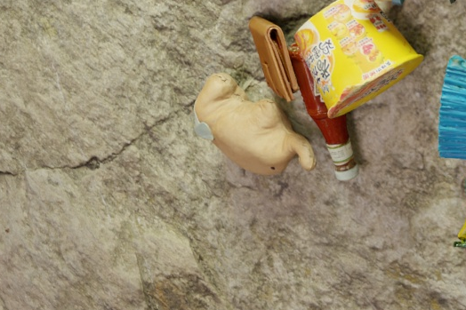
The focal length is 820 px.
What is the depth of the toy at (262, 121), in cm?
120.9
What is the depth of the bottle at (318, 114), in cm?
111.9
